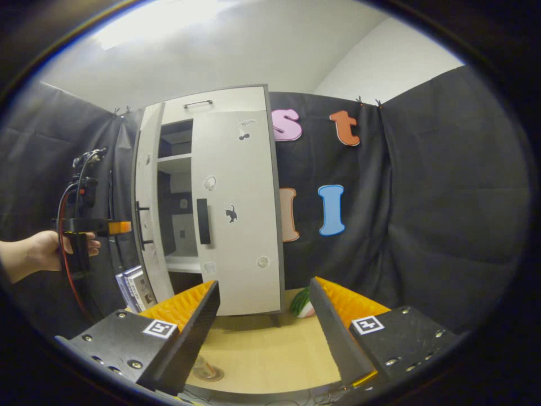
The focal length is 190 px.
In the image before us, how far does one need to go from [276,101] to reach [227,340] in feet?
4.629

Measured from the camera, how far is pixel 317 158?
0.960 meters

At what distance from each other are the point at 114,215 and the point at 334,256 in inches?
51.30

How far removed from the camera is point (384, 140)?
0.980 metres

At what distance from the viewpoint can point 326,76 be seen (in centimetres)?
182.1

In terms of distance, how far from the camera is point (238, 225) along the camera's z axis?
1.768 feet

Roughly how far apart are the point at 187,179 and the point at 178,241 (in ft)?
1.178

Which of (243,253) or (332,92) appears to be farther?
(332,92)

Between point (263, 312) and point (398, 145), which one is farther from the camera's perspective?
point (398, 145)

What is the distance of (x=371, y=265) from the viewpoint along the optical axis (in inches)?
39.85

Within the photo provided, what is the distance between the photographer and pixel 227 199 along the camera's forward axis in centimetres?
53.0

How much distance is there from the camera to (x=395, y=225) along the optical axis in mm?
939

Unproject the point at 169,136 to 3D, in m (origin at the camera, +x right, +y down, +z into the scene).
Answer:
(-0.446, -0.343, 0.664)

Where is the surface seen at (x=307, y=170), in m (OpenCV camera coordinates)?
(0.205, -0.204, 0.956)

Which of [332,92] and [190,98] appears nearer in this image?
[190,98]

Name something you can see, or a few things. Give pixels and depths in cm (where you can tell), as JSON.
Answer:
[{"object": "clear bottle", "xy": [204, 367]}, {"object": "cabinet", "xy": [216, 104], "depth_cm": 56.2}, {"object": "wooden table", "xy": [266, 355]}]

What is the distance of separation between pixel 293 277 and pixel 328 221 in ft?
1.392

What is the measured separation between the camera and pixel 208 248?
0.526m
